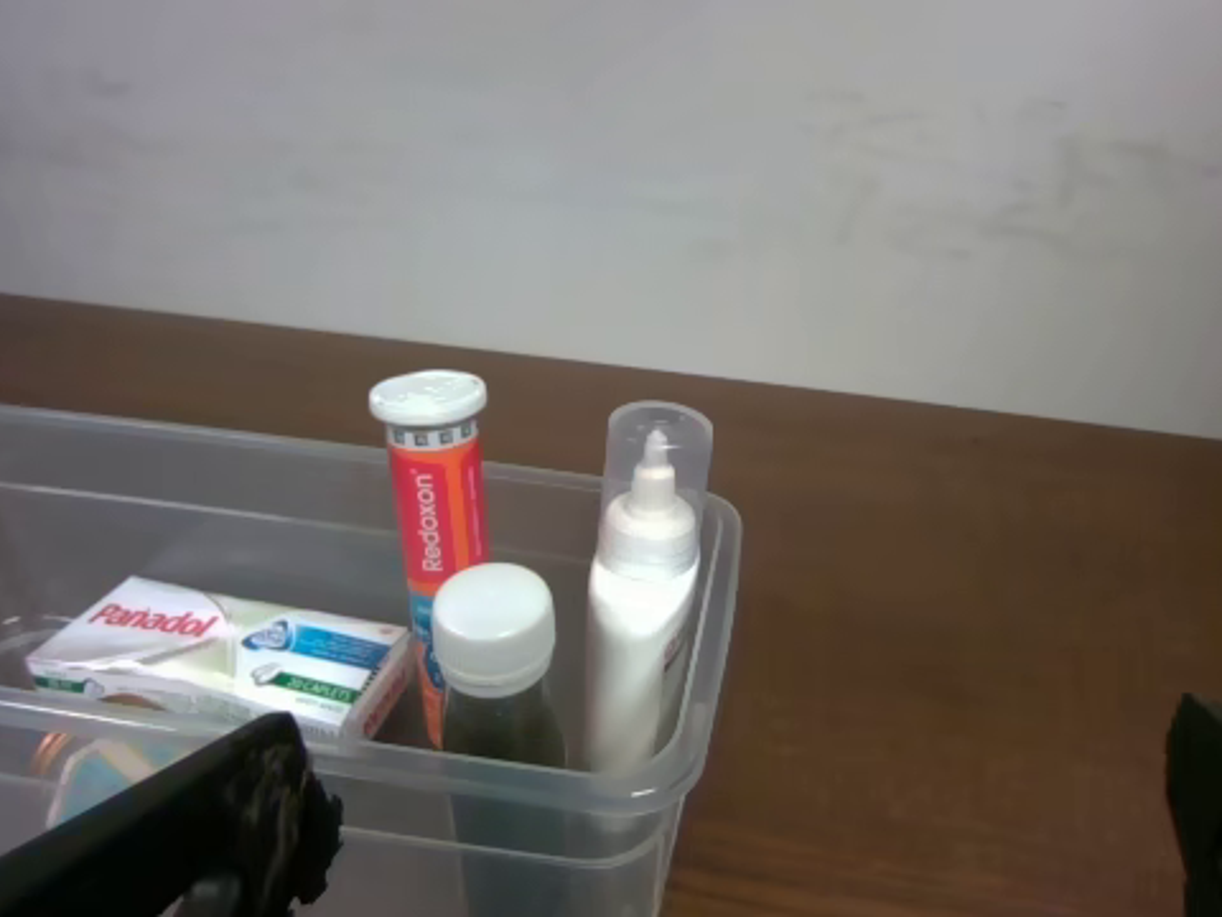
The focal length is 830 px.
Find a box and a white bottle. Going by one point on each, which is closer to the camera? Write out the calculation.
Box: pixel (217, 648), depth: about 29.5 cm
White bottle: pixel (642, 599), depth: about 23.7 cm
Depths: 23.7 < 29.5
Answer: white bottle
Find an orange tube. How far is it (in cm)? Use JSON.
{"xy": [428, 513], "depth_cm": 25.6}
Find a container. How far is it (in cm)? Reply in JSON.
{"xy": [383, 796], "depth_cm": 19.0}
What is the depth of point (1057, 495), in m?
0.512
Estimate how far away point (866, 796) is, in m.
0.304
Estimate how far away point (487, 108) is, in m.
0.569
